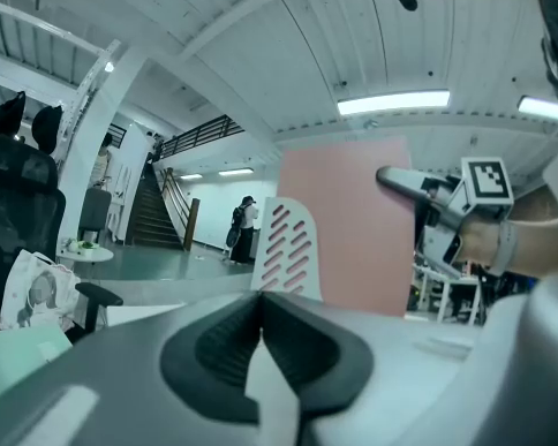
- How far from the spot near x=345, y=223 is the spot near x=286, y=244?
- Roughly 11 cm.
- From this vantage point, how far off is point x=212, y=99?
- Around 181 cm.
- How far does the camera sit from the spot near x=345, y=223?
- Somewhere near 27 cm.
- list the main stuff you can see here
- A pink panel with a white slotted part, a gripper with a square marker, an office chair, a small round table, a staircase, ceiling lights and a person in the background.
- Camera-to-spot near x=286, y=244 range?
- Roughly 31 cm from the viewpoint.
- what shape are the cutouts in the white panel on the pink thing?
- Slanted, rounded slots
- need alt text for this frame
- Wide-angle wrist-camera view of a gripper device holding up a flat object in a bright, high-ceilinged workspace.
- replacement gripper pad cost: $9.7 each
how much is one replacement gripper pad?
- One replacement gripper pad costs $9.7.
